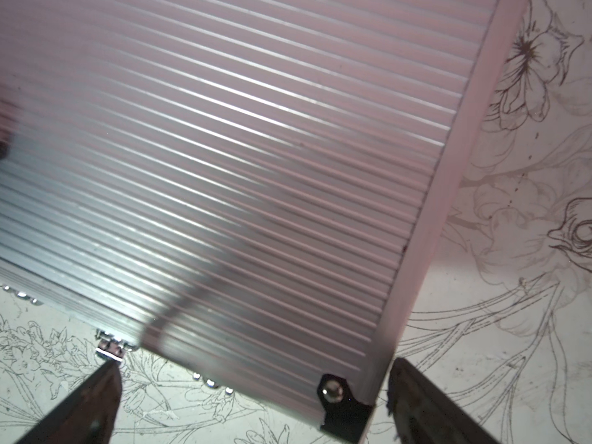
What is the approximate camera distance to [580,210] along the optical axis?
169 mm

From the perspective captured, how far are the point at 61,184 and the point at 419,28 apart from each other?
13.7 centimetres

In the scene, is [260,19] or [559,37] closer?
[260,19]

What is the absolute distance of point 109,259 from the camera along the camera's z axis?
9.7 centimetres

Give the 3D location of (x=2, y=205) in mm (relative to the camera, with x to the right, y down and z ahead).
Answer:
(-115, -6, 94)

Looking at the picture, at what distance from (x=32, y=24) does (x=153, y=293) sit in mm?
106

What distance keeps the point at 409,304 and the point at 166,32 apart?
0.407 feet

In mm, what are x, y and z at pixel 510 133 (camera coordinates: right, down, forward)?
(110, -43, 166)

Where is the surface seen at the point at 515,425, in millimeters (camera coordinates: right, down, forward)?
(117, 103, 176)

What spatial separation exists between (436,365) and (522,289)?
0.06 metres

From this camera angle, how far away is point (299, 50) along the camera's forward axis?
0.10 meters

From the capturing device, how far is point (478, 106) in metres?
0.10

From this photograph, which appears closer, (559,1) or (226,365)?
(226,365)

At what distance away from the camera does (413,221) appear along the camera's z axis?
0.10m

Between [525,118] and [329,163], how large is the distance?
12.8cm

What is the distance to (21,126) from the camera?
94 mm

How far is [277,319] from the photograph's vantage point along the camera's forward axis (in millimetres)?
101

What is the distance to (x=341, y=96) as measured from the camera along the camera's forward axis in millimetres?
100

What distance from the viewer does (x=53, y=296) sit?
0.316 feet

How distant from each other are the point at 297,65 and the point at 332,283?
7.2 centimetres

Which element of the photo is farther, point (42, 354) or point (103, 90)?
point (42, 354)
